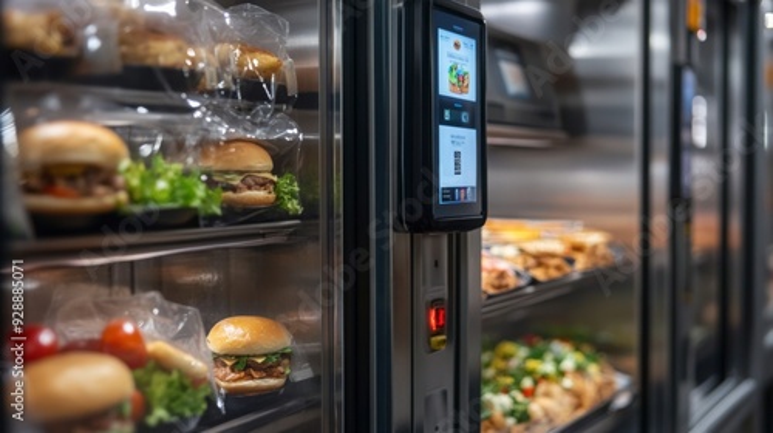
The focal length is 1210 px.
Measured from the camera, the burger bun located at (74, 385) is 1.184 m away.
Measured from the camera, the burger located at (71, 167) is 1.184 m away.
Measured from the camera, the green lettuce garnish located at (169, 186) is 1.281 m away.
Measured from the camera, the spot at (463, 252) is 1.596 m away.
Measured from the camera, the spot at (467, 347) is 1.605 m away.
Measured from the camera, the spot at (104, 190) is 1.209 m away.
